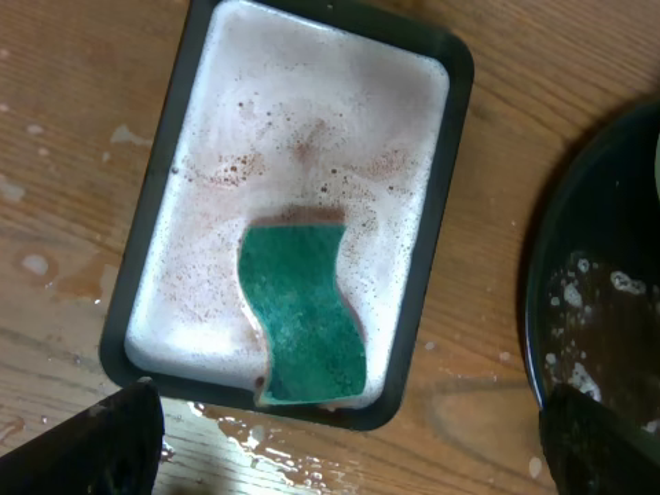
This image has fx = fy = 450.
In this image, the depth of the surface at x=158, y=299 is roughly 29.4 centimeters.
From where the picture was taken, the surface at x=440, y=314 is about 32.9 centimeters away.
The camera is separated from the surface at x=531, y=99 by 34.1 centimeters.
